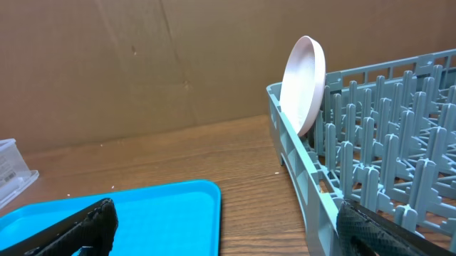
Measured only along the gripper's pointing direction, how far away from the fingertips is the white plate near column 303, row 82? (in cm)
approximately 36.2 centimeters
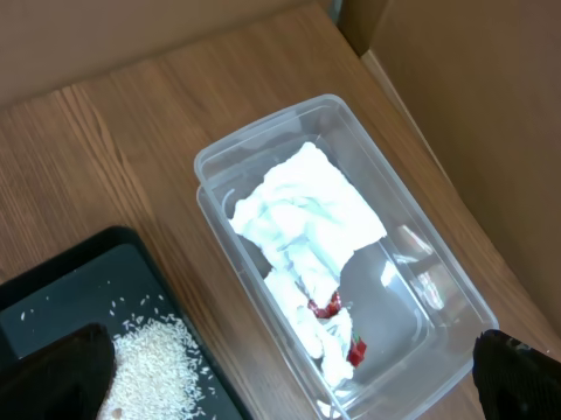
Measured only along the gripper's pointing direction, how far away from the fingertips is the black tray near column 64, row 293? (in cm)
approximately 24.7 centimeters
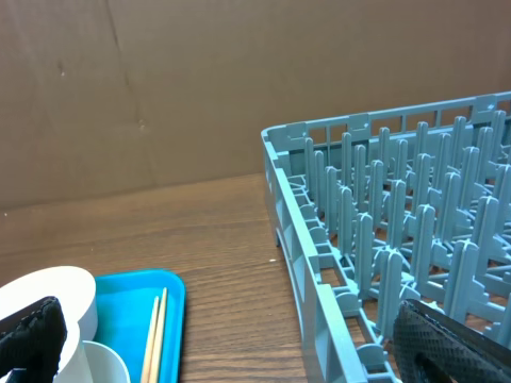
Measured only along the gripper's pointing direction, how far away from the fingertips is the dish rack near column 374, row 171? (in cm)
approximately 28.2 centimeters
